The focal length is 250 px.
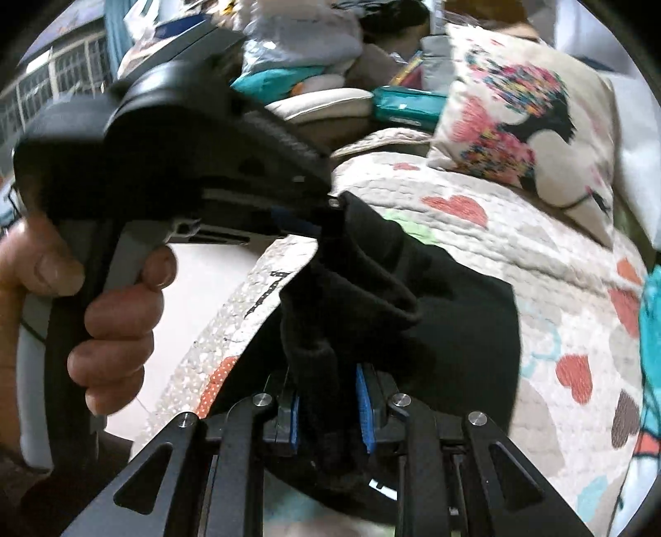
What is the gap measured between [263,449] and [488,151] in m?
0.434

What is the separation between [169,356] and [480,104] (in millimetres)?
887

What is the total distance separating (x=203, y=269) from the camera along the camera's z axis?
77.4cm

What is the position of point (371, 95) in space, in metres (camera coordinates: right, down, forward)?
(0.092, -0.387, 0.408)

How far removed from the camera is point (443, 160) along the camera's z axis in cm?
35.5

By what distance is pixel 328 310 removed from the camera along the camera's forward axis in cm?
11.2

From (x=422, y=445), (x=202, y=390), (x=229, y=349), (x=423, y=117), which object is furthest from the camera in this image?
(x=423, y=117)

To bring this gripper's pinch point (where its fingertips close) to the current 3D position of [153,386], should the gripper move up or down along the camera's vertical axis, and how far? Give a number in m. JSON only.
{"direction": "down", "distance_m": 0.239}

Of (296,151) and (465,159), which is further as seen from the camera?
(465,159)

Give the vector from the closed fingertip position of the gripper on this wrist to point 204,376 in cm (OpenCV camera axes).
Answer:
(-10.8, 4.4, 6.4)

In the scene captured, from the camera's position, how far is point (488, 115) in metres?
0.265

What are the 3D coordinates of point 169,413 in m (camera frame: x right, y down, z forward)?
(-0.140, 0.114, 0.172)

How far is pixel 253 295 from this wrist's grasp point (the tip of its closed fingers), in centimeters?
14.6

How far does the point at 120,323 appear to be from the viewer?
61 millimetres

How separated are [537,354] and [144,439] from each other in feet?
1.210

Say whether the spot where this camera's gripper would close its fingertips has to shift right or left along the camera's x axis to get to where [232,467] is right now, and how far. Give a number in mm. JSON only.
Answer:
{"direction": "left", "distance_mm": 25}

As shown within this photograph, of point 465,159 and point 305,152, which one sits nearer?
point 305,152

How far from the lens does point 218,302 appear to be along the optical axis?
2.256 feet

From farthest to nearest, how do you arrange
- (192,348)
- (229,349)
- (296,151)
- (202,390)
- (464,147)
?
(464,147), (192,348), (229,349), (202,390), (296,151)

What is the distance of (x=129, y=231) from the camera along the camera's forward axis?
0.210ft

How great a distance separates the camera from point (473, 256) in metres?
0.246

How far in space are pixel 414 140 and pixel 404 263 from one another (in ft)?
1.202

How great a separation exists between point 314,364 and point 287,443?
0.115ft

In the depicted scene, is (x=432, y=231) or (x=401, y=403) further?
(x=432, y=231)

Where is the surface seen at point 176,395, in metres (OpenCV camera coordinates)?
(-0.138, 0.102, 0.187)

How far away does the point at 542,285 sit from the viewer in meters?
0.212
